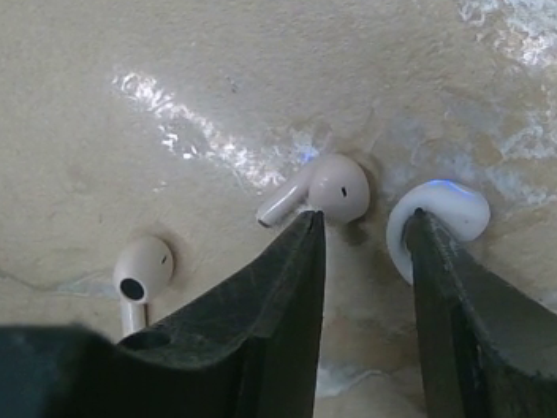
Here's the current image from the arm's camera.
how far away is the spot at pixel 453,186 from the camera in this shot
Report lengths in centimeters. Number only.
15.1
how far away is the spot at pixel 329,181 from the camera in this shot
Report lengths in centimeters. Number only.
15.2
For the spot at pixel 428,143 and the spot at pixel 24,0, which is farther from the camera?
spot at pixel 24,0
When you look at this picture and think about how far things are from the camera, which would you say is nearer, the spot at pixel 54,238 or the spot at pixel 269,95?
spot at pixel 269,95
